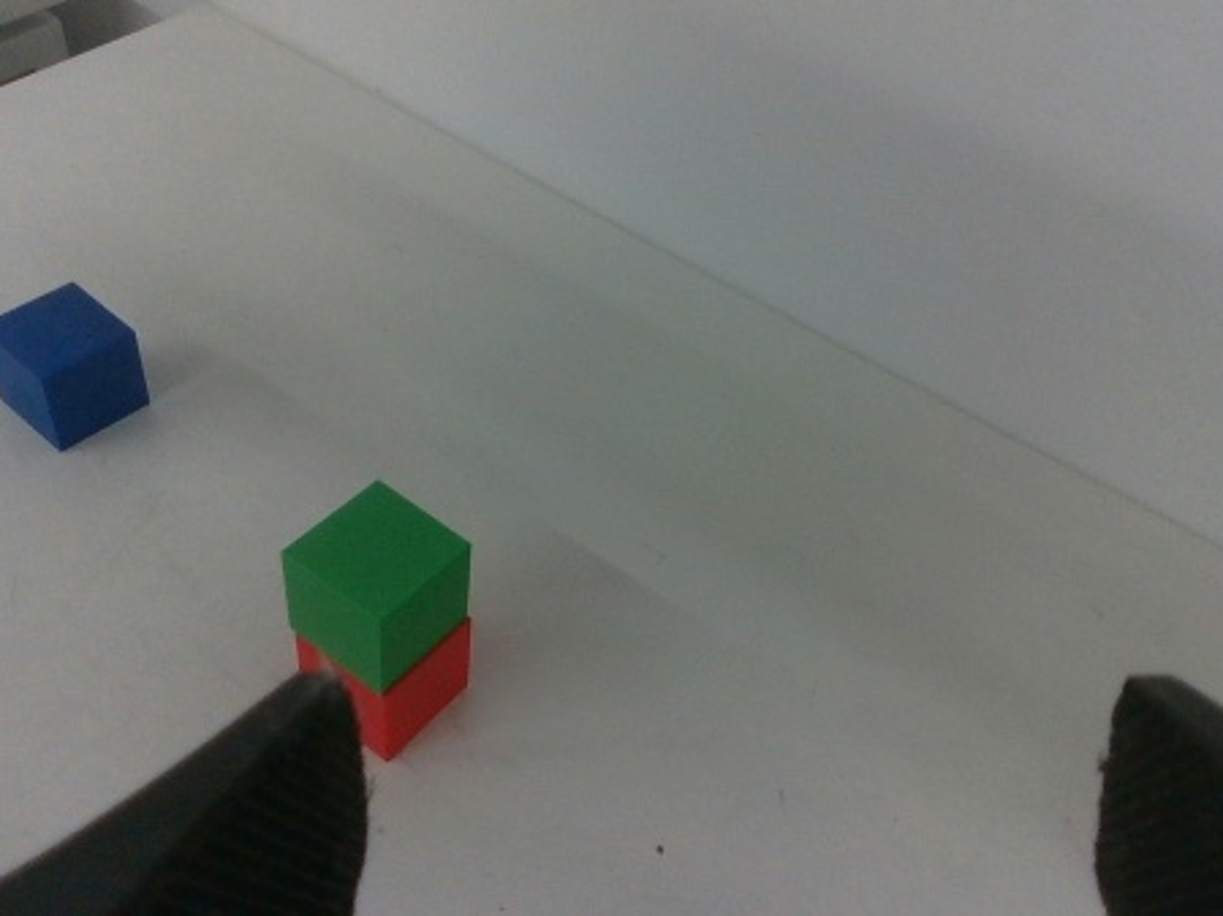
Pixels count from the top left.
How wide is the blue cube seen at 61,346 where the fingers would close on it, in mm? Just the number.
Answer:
75
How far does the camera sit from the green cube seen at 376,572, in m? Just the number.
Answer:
0.463
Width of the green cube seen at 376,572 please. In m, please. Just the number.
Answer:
0.070
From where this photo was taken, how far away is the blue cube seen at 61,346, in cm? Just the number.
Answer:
57.3
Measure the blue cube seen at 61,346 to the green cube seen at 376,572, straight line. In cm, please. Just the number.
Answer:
22.3
